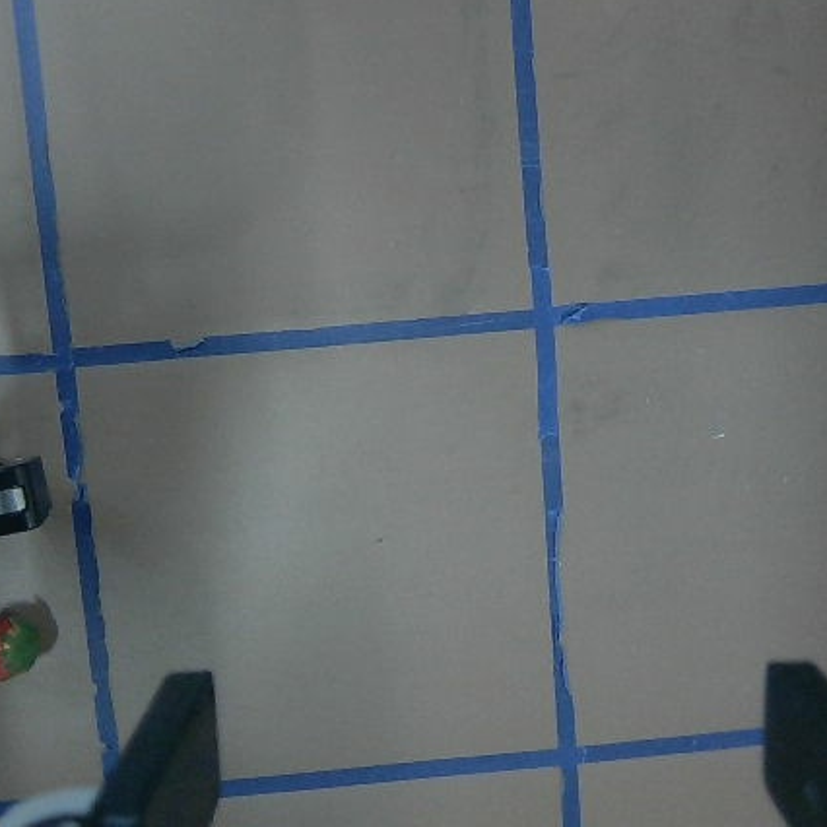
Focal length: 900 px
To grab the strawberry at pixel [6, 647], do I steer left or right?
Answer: left
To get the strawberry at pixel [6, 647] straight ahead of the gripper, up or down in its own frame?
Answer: down
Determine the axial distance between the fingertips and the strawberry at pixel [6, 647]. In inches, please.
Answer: ~10.6 inches
